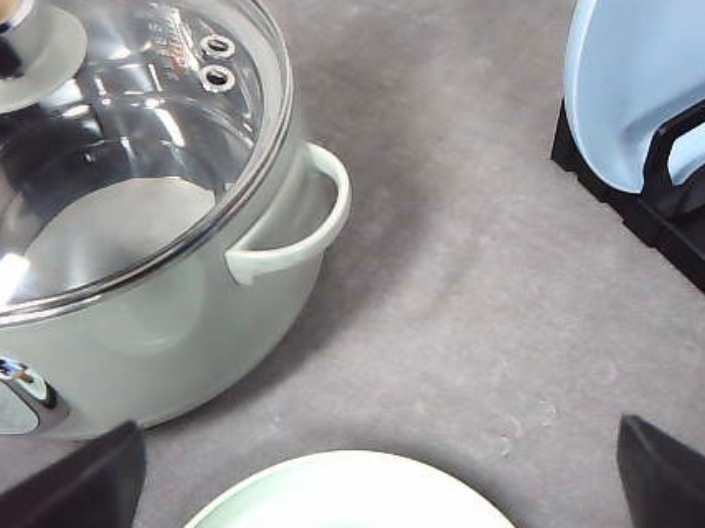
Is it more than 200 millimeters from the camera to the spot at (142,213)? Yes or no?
yes
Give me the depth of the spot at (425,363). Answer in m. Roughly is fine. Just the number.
0.42
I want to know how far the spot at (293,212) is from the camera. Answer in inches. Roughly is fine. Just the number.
14
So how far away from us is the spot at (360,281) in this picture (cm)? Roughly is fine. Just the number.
45
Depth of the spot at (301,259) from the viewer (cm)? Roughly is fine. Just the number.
32
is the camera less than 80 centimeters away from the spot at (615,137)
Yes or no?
yes
